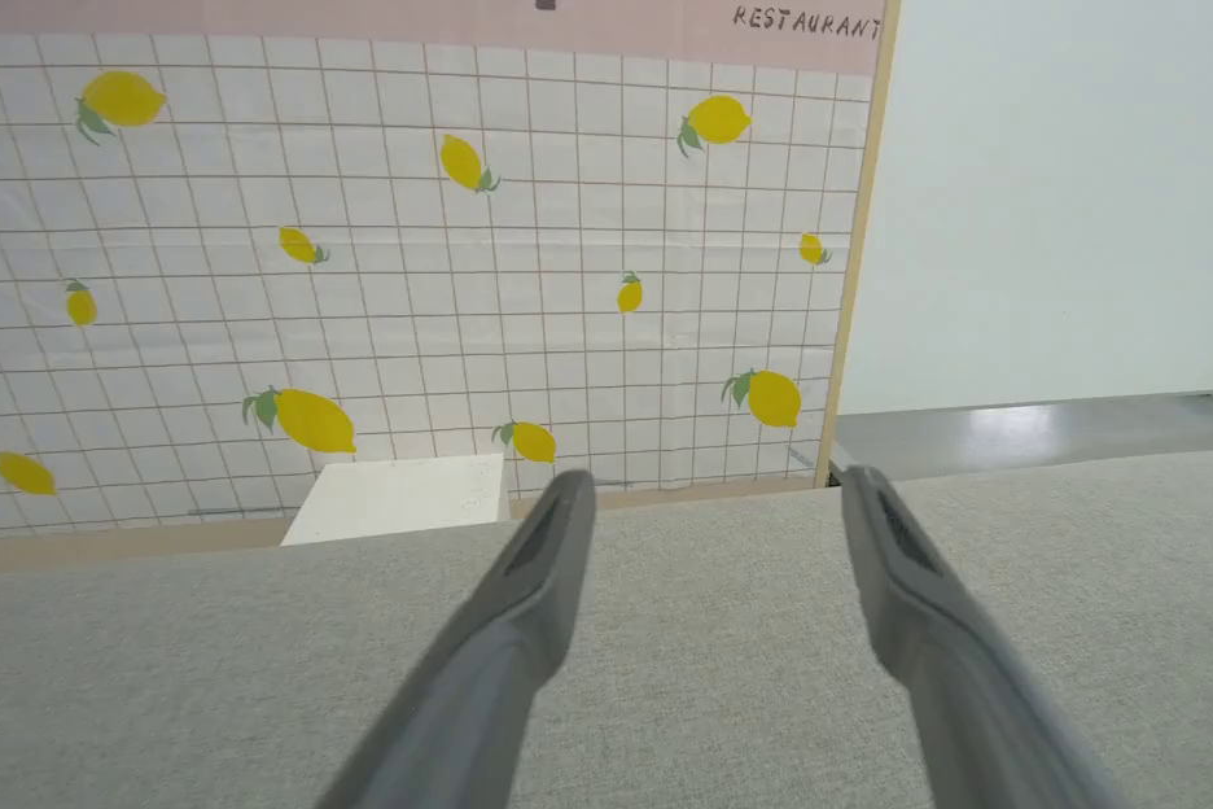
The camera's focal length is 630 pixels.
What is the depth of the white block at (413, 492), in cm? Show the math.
True size: about 22.5 cm
Endpoints: (302, 505), (504, 483)
Size in the image = sqrt((504 - 302)^2 + (505 - 483)^2) = 203 px
Depth = focal length * true size / size in the image = 630 * 22.5 / 203 = 69.8 cm
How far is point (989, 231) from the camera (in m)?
1.046
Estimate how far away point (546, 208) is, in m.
0.704
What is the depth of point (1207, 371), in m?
1.311
